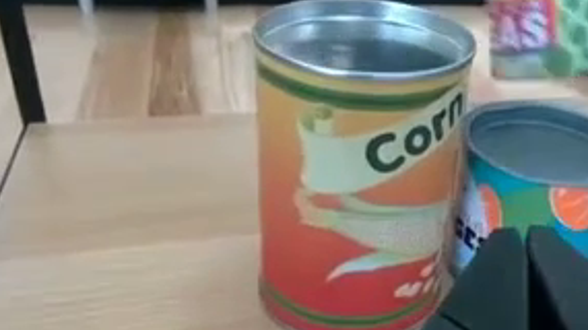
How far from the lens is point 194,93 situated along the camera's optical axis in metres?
0.52

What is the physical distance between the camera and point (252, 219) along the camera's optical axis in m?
0.30

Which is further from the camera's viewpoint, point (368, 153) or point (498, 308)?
point (368, 153)

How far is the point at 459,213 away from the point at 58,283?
0.15 meters

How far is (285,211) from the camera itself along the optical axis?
8.50 inches

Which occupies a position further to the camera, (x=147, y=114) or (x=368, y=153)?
(x=147, y=114)

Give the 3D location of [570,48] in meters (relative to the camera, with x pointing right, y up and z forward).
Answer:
(0.134, 0.057, 0.307)

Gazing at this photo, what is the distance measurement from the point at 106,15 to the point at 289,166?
497 mm

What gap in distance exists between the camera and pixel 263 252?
0.24m

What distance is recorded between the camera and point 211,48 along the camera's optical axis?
1.948 feet

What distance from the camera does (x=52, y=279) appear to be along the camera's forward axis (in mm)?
266

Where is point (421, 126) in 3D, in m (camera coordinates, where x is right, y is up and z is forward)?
(0.037, 0.011, 0.192)

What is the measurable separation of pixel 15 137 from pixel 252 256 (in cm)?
24.0

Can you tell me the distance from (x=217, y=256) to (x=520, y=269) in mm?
201

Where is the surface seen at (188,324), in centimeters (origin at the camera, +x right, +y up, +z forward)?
(-3.4, -5.4, 24.3)

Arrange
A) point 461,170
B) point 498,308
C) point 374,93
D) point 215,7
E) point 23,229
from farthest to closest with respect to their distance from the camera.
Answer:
point 215,7 > point 23,229 > point 461,170 > point 374,93 > point 498,308

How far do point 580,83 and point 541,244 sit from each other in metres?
0.51

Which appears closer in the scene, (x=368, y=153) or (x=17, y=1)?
(x=368, y=153)

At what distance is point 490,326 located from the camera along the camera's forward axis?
0.07 metres

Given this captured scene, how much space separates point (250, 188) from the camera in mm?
318

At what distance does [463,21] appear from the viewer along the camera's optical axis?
2.238ft

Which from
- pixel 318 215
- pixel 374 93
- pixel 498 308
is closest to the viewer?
pixel 498 308

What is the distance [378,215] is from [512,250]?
11.4 centimetres
